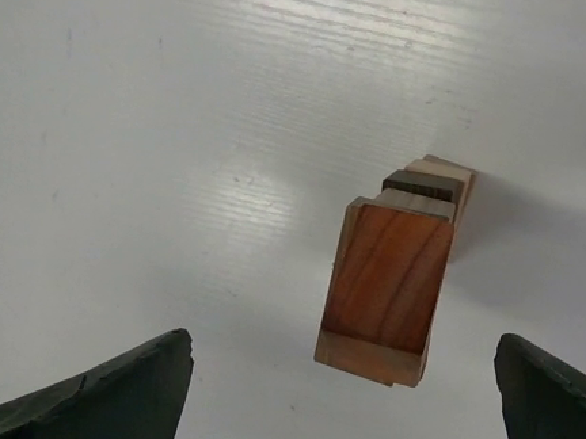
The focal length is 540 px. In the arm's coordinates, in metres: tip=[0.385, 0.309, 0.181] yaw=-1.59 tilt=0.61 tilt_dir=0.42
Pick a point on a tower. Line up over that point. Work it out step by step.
Tower: at (383, 294)
Where the gripper would land: (374, 303)
Gap right in the image ≈ 0.003 m
Gap up in the image ≈ 0.003 m
Image right, in the arm's axes = (cos(yaw), sin(yaw)) = (cos(-1.59), sin(-1.59)) = (-0.019, -1.000)
Image up, in the arm's axes = (-sin(yaw), cos(yaw)) = (1.000, -0.019)
Move = gap right · image right + gap up · image up = 0.003 · (-0.019, -1.000) + 0.003 · (1.000, -0.019) = (0.003, -0.003) m
Target = tip + move = (0.385, 0.309) + (0.003, -0.003) = (0.388, 0.306) m
Length of the move = √(0.003² + (-0.003)²) = 0.004 m
Lined up to begin with (within 0.02 m)? 0.004 < 0.02, so yes
